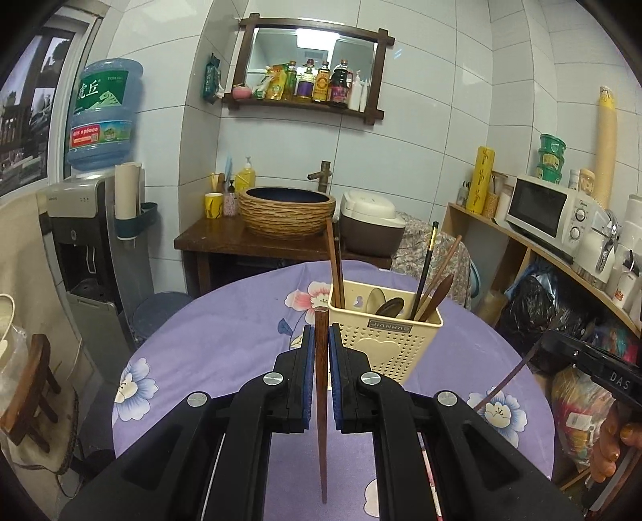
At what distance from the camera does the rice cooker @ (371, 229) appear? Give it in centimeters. 77.3 centimetres.
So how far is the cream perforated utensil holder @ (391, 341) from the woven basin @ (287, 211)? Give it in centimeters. 60.6 centimetres.
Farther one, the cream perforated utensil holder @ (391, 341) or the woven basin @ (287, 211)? The woven basin.
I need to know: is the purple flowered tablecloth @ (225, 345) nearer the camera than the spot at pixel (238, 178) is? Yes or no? Yes.
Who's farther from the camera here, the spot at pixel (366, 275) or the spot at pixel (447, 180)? The spot at pixel (447, 180).
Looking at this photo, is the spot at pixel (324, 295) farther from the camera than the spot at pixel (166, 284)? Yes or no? No.
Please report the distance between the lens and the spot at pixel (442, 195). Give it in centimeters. 123.4 centimetres.
